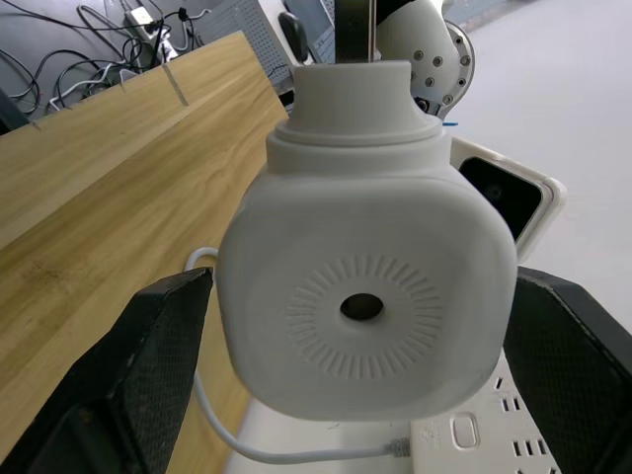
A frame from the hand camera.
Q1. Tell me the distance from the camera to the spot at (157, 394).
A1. 6.8 cm from the camera.

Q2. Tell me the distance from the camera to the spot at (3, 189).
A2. 23.8 cm from the camera.

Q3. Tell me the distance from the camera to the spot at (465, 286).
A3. 6.9 cm from the camera.

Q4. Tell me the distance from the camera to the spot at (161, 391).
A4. 6.9 cm from the camera.

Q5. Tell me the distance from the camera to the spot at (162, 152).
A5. 37.4 cm from the camera.

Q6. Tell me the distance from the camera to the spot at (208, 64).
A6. 50.1 cm from the camera.

